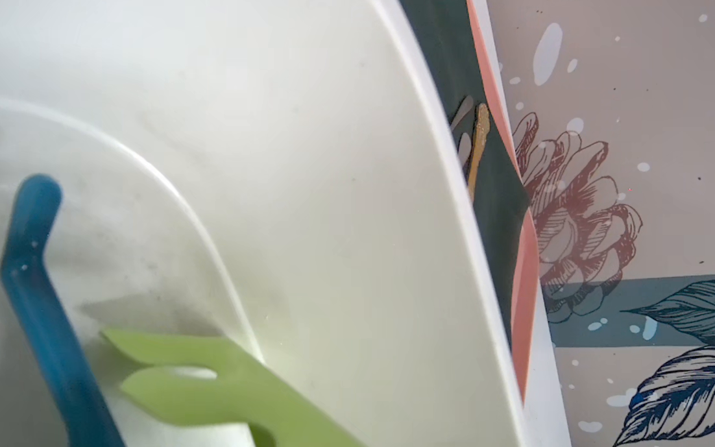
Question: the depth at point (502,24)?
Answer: 0.611 meters.

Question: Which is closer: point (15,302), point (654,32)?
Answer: Point (15,302).

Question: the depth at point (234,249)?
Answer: 0.116 meters.

